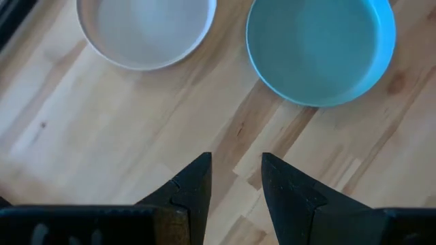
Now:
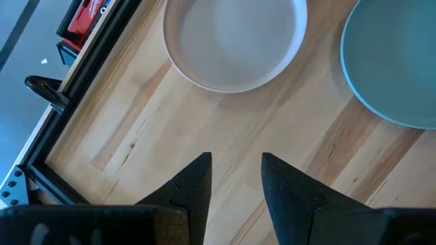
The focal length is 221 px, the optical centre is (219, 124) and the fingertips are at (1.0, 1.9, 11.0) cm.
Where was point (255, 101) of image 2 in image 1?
[170, 81]
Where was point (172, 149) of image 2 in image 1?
[86, 128]
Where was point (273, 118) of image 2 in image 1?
[187, 98]
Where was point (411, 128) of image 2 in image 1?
[308, 107]
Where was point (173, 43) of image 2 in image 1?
[89, 21]
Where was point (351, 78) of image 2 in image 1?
[256, 63]
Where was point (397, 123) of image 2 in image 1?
[297, 102]
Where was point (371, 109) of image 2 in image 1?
[274, 90]
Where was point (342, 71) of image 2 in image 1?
[248, 56]
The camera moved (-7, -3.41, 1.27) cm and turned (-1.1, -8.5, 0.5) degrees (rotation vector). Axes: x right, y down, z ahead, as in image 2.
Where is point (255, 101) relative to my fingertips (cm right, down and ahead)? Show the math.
Match in image 1: (170, 81)
Lens distortion: small
Without the rotation = (170, 81) rotated by (1.1, 8.5, -0.5) degrees = (203, 78)
Parallax in x = 203 - 255 = -52 px
Pixels from centre = 203 - 219 = -16 px
Depth = (focal length × move right - pixels from centre × move ahead) / parallax = (221 × (-7) - (-16) × 1.27) / (-52) = (-1547 - (-20.32)) / (-52) = -1526.68 / (-52) = 29.4 cm
Right of the camera = (x - centre x) × depth / focal length = (255 - 219) × 29.4 / 221 = 4.8 cm
Down from the camera = (y - centre y) × depth / focal length = (101 - 124) × 29.4 / 221 = -3.1 cm
Offset = (right, down, depth) - fingertips = (4.8, -3.1, 29.4) - (1.0, 1.9, 11.0) = (3.8, -5.0, 18.4) cm
Would the fingertips close on that exact spot? no
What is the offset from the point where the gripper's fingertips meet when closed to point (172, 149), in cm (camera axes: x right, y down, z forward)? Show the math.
Match in image 1: (86, 128)
Lens distortion: small
Without the rotation = (86, 128) rotated by (1.1, 8.5, -0.5) degrees = (127, 125)
Parallax in x = 127 - 172 = -45 px
Pixels from centre = 127 - 219 = -92 px
Depth = (focal length × move right - pixels from centre × move ahead) / parallax = (221 × (-7) - (-92) × 1.27) / (-45) = (-1547 - (-116.84)) / (-45) = -1430.16 / (-45) = 31.8 cm
Right of the camera = (x - centre x) × depth / focal length = (172 - 219) × 31.8 / 221 = -6.8 cm
Down from the camera = (y - centre y) × depth / focal length = (149 - 124) × 31.8 / 221 = 3.6 cm
Offset = (right, down, depth) - fingertips = (-6.8, 3.6, 31.8) - (1.0, 1.9, 11.0) = (-7.8, 1.7, 20.8) cm
Would the fingertips close on that exact spot? no
